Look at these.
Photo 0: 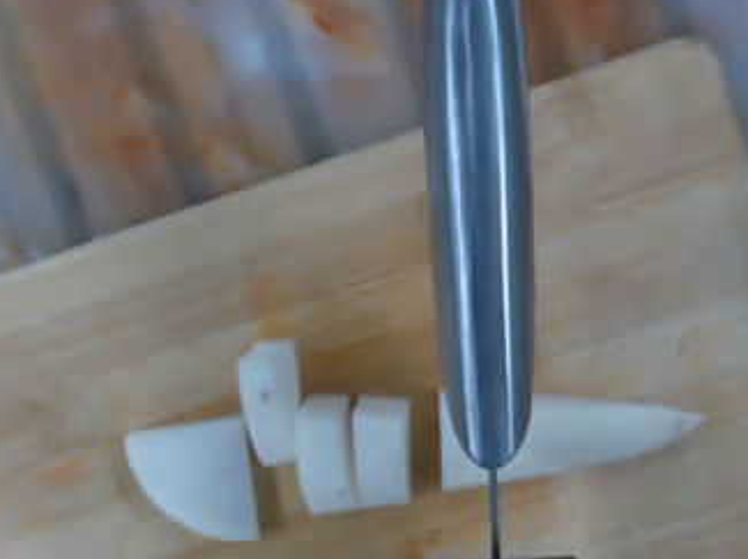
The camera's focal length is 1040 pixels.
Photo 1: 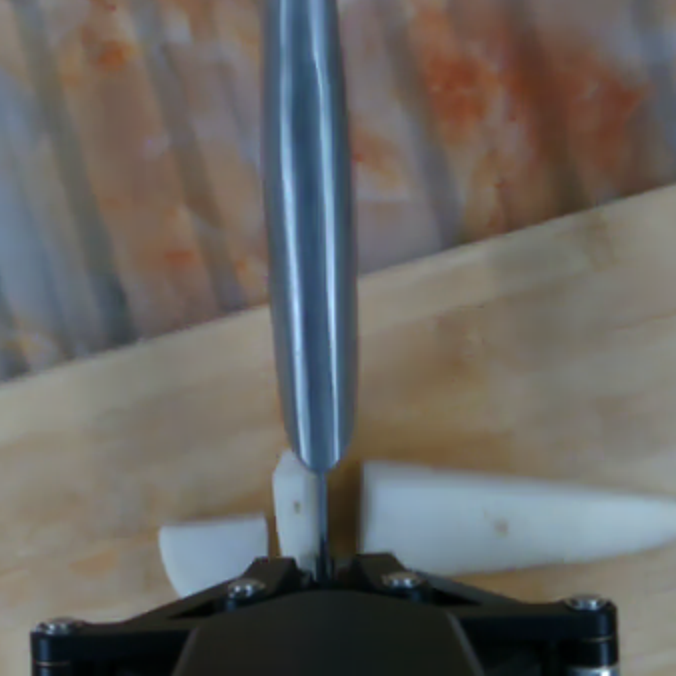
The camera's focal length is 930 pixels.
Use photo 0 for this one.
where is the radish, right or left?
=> left
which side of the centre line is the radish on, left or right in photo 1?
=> right
